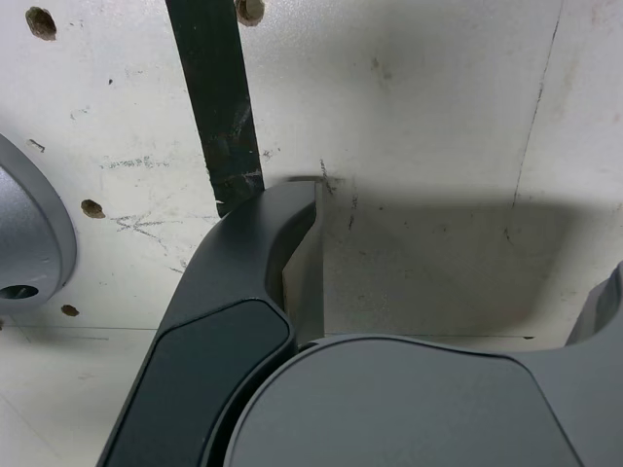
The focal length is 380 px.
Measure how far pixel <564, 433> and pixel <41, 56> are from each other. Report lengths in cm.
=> roughly 15.7 centimeters
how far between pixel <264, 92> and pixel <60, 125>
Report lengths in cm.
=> My estimate is 7.3 centimeters.
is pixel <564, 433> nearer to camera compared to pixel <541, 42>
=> yes
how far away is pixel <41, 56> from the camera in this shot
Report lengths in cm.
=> Somewhere near 11.7 centimeters.
